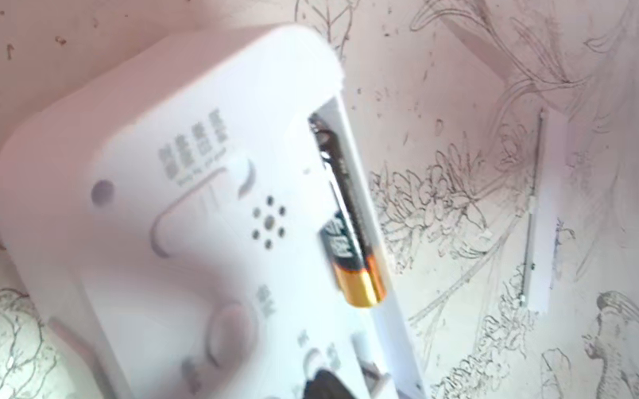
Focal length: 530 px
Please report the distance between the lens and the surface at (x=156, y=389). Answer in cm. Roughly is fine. 10cm
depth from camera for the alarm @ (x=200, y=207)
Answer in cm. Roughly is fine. 10cm
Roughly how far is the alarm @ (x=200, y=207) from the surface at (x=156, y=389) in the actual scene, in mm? 31mm
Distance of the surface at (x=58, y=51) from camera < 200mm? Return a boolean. True
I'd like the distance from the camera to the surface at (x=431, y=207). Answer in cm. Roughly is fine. 26cm
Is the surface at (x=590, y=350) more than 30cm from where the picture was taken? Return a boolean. True
